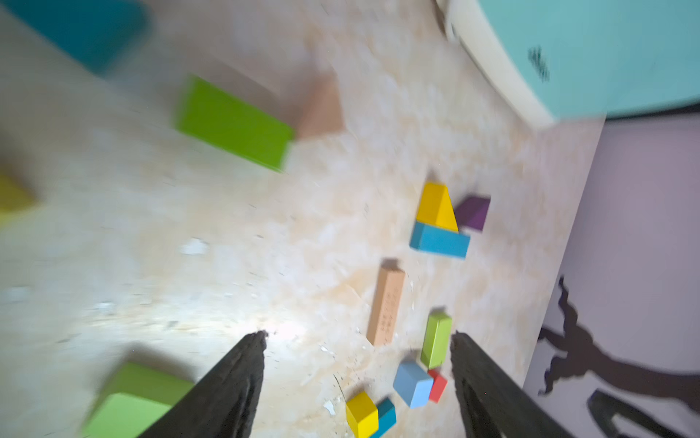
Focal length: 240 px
A point one quarter of the way from the yellow block at [436, 213] toward the green block at [217, 117] lies on which side of the yellow block at [436, 213], left or right?
Answer: Left.
If x increases rightward in the image, is the image x of the yellow block at [436, 213] minus the image x of the green block at [217, 117] negative or positive?
Answer: Positive.
To touch the yellow block at [436, 213], would the camera have to travel farther than the green block at [217, 117] is from it?
Answer: Yes.
Should the photographer's focus distance for the yellow block at [436, 213] be set nearer or farther compared with that for the green block at [217, 117]?
Answer: Farther.
